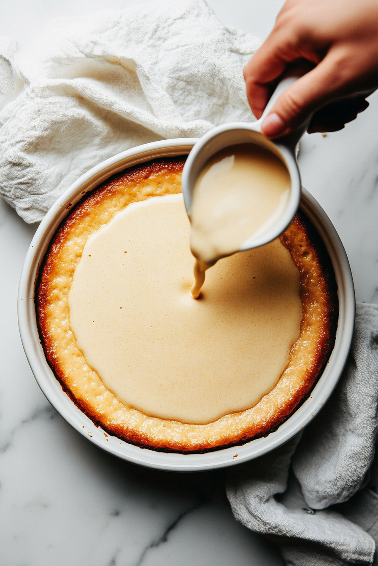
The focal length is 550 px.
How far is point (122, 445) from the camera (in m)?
0.41
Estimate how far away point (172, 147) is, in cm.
42.5
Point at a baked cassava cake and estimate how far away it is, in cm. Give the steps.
Pixel: (178, 333)
Edges: (44, 261), (318, 376)
Size in pixels = √((318 - 44)² + (376 - 261)²) = 297 px
Physical size ≈ 23.0 cm
Depth = focal length × physical size / size in pixels = 550 × 23.0 / 297 = 42.6 cm
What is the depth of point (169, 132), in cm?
45.2
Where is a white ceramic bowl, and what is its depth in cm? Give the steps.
Pixel: (145, 452)
Edges: (25, 260), (328, 396)
Size in pixels = √((328 - 25)² + (396 - 260)²) = 332 px
Physical size ≈ 25.5 cm
Depth = focal length × physical size / size in pixels = 550 × 25.5 / 332 = 42.2 cm
